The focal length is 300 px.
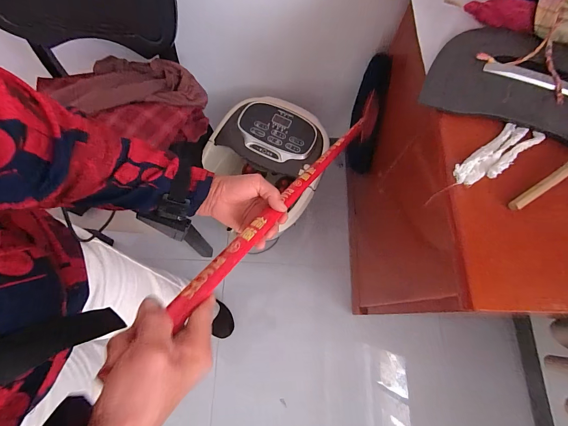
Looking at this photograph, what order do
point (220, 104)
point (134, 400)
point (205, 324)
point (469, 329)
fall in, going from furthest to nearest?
point (469, 329) → point (220, 104) → point (205, 324) → point (134, 400)

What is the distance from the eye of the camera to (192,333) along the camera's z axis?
0.26 meters

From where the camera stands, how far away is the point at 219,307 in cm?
102.6

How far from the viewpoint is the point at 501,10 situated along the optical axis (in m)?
0.47

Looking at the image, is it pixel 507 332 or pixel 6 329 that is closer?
pixel 6 329

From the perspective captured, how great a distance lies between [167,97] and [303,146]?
38.3 centimetres

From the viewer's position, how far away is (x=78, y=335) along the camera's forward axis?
0.25 metres

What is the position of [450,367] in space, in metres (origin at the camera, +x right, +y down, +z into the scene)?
(0.630, 0.586, 1.133)

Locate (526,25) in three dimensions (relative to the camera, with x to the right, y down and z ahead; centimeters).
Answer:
(38.3, -29.6, 47.4)

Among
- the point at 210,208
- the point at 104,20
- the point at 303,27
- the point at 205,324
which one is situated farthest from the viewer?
the point at 303,27

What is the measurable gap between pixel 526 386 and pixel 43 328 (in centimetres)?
139.4

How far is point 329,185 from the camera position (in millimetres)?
1323

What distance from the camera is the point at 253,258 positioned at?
1.12 metres

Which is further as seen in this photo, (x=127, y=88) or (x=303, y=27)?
(x=303, y=27)

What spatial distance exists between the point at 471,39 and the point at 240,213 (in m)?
0.45

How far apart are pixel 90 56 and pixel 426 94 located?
791mm

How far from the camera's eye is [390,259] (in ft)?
3.25

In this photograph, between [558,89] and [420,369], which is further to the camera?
[420,369]

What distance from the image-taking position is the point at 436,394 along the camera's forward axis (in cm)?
118.7

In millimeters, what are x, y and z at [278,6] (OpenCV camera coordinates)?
(-15, -537, 780)

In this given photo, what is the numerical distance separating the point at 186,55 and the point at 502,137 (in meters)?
0.85

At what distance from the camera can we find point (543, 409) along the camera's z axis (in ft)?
3.41

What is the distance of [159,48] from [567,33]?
74.9 centimetres
